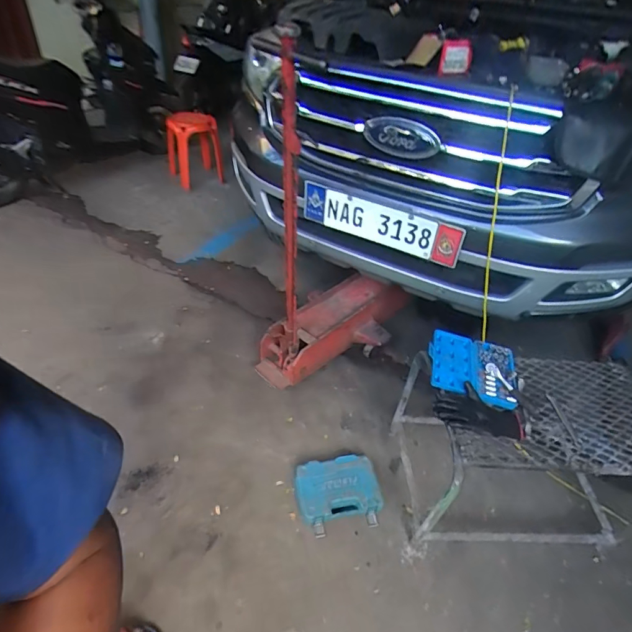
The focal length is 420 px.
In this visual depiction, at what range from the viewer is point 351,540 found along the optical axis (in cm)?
127.4

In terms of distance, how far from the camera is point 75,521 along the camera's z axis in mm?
248

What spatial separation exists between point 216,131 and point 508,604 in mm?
2745

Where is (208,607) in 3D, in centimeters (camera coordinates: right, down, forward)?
(-29.3, 79.2, 113.4)

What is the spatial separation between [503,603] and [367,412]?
0.71 metres

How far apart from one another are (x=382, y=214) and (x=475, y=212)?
266mm

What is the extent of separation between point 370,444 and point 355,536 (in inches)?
14.37

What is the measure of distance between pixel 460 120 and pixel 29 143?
2.06 m

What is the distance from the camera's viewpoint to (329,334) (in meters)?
1.65

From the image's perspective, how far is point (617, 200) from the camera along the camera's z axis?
1.08 meters

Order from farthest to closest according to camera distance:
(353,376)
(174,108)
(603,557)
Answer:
1. (174,108)
2. (353,376)
3. (603,557)

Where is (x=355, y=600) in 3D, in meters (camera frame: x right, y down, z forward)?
(0.109, 0.788, 1.158)

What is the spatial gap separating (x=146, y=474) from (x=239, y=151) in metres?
1.22

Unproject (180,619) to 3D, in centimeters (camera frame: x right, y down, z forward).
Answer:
(-36.1, 80.7, 111.1)

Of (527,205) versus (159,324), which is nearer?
(527,205)

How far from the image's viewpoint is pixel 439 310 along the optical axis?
1.88 metres

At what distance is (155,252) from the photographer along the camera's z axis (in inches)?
90.38

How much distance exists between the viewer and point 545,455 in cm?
102.5

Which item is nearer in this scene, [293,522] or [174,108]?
[293,522]

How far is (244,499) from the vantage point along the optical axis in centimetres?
132.3

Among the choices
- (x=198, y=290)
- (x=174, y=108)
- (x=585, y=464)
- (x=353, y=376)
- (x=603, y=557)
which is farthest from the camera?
(x=174, y=108)

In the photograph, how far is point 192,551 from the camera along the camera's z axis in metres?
1.22
